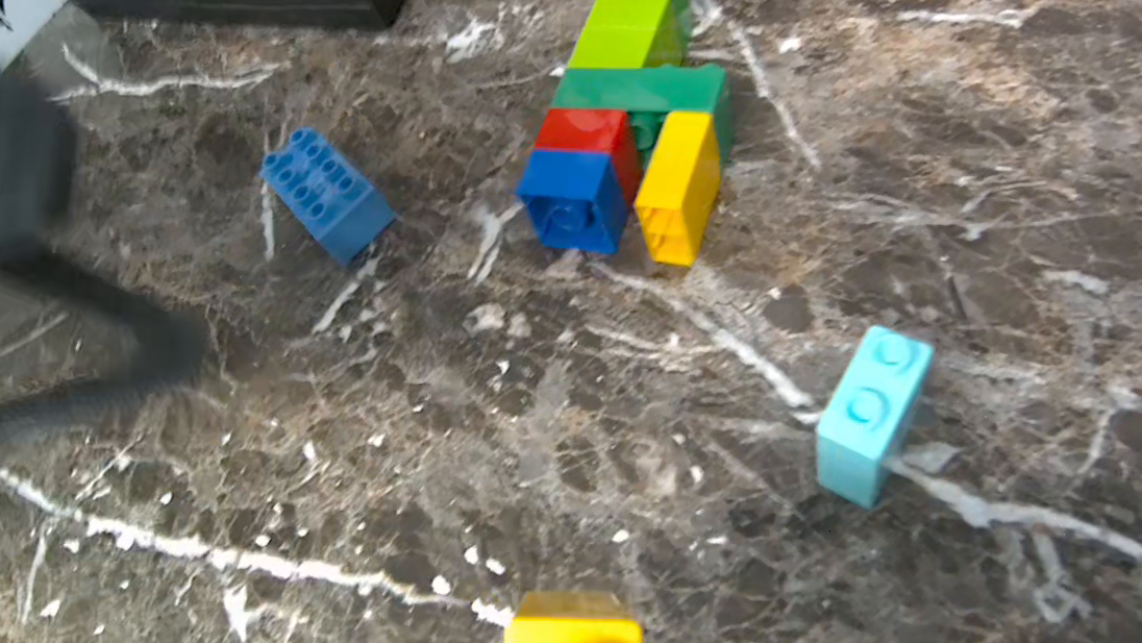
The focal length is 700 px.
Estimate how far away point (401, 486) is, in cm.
25.1
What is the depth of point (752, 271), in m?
0.245
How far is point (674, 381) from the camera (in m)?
0.236
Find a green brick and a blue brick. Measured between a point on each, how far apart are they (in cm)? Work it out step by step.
Green brick: at (648, 91), depth ≈ 25.6 cm
Blue brick: at (864, 425), depth ≈ 16.9 cm
Gap in the image plane ≈ 11.1 cm
Depth gap = 25.6 - 16.9 = 8.7 cm
Distance = √(gap in the image plane² + depth gap²) = √(11.1² + 8.7²) = 14.1 cm
